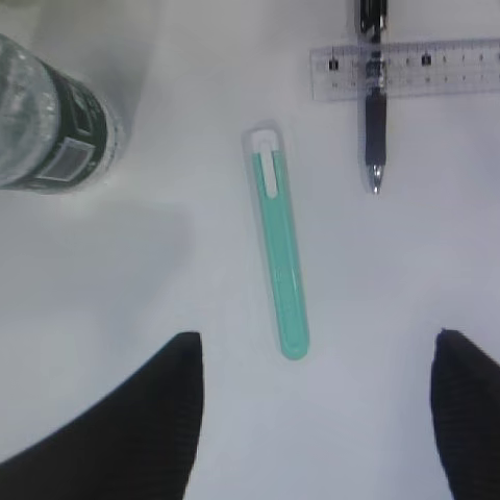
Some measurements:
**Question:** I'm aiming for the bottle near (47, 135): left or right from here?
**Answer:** From what I can see, left.

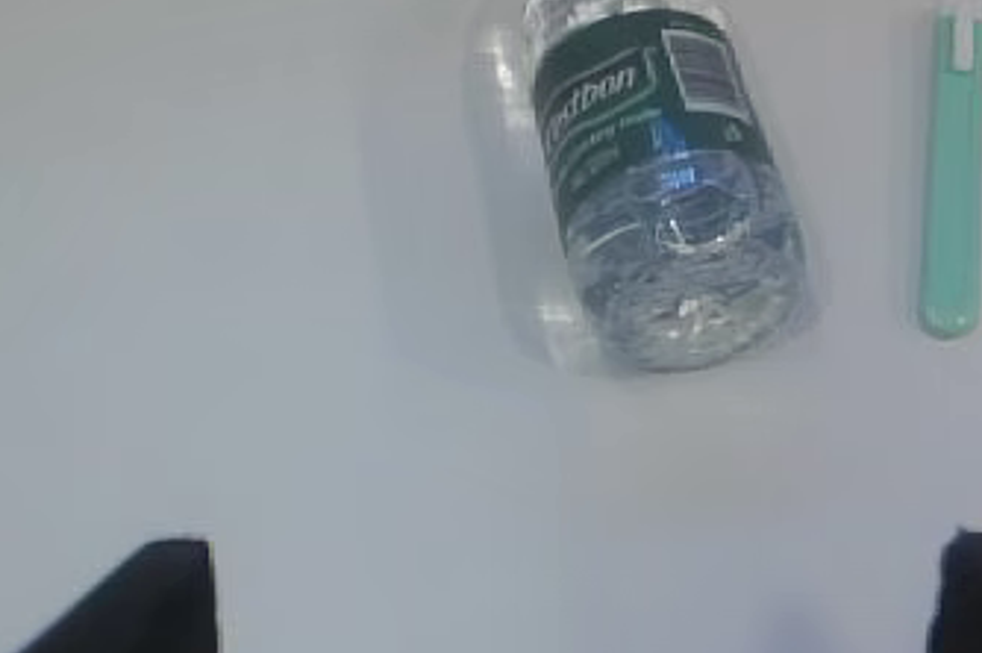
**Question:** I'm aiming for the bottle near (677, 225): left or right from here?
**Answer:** From what I can see, right.

